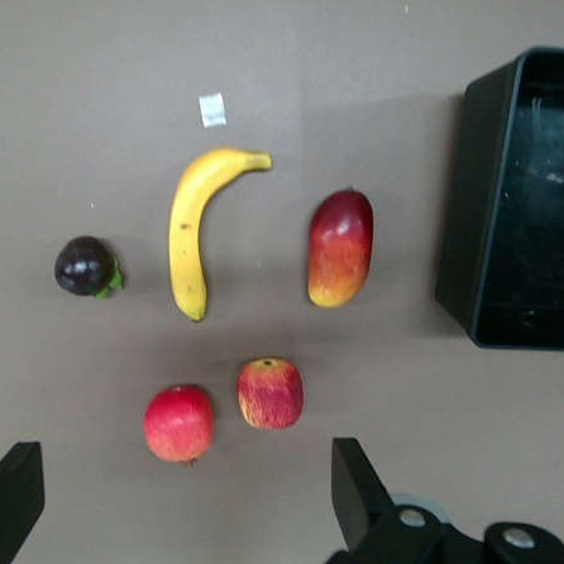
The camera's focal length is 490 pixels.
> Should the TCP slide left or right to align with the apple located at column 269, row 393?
Right
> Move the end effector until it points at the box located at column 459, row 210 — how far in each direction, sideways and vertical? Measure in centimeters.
Right 24.0 cm, then up 8.8 cm
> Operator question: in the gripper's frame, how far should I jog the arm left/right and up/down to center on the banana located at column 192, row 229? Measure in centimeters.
Left 1.9 cm, then up 7.0 cm
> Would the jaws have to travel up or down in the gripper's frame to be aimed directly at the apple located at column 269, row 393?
Down
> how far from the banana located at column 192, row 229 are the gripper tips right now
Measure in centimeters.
34.8 cm
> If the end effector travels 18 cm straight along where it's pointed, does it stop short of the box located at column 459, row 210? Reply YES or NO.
YES
